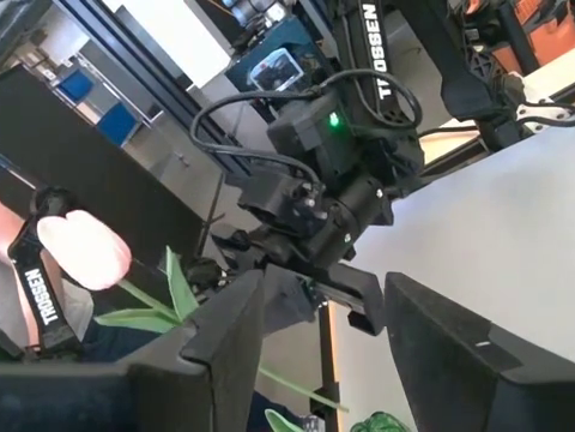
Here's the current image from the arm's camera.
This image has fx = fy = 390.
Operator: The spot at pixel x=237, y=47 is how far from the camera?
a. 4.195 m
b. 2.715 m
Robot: b.
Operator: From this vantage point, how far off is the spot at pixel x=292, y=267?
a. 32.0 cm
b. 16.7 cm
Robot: a.
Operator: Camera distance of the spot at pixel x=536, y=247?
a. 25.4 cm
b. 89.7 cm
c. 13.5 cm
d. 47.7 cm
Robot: d.
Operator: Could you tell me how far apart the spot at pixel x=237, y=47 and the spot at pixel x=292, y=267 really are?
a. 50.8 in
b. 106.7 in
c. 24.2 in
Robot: b.
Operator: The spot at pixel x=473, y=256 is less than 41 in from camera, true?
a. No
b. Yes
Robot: b.
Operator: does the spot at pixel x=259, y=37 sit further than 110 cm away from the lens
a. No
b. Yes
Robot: b.
